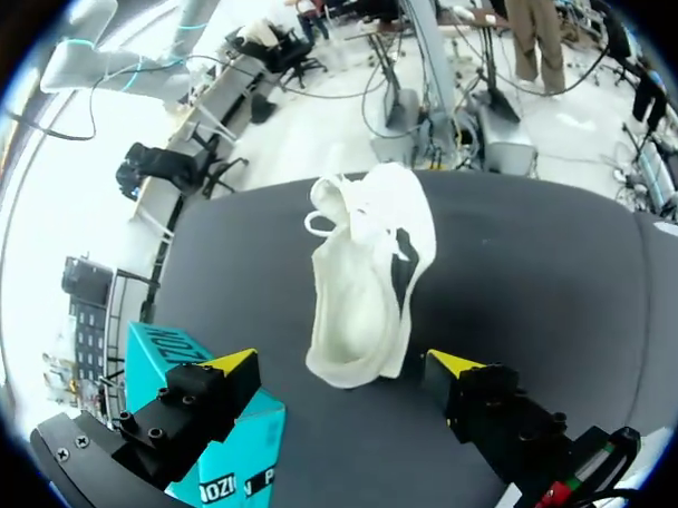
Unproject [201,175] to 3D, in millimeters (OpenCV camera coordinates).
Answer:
(-1226, -712, 1762)

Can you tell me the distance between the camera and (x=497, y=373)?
0.06m

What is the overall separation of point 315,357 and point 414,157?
1081mm

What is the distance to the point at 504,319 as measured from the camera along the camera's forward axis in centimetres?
21.8

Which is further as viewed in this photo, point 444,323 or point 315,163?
point 315,163

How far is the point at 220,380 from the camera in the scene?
0.07 metres

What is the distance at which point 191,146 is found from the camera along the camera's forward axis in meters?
2.30

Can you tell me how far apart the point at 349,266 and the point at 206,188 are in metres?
2.41

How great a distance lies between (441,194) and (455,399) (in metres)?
0.30

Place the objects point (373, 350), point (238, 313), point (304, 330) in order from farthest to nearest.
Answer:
point (238, 313), point (304, 330), point (373, 350)

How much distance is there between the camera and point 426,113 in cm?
98.4

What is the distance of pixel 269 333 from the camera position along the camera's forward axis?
1.192ft

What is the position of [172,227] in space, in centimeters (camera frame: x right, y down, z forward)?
(-216.0, -36.4, 249.0)

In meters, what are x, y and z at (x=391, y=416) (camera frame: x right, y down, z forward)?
(0.065, 0.201, 0.237)

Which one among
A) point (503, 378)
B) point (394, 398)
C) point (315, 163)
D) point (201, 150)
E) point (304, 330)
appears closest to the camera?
point (503, 378)

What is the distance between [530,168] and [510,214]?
34.84 inches

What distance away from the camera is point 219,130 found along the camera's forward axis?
255.6 cm

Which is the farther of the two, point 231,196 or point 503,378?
point 231,196

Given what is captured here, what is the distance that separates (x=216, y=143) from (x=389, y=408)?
7.890 ft

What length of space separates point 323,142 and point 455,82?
114.4 centimetres

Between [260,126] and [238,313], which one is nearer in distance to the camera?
[238,313]

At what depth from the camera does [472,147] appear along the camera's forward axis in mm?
908

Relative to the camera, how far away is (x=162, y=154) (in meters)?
1.44
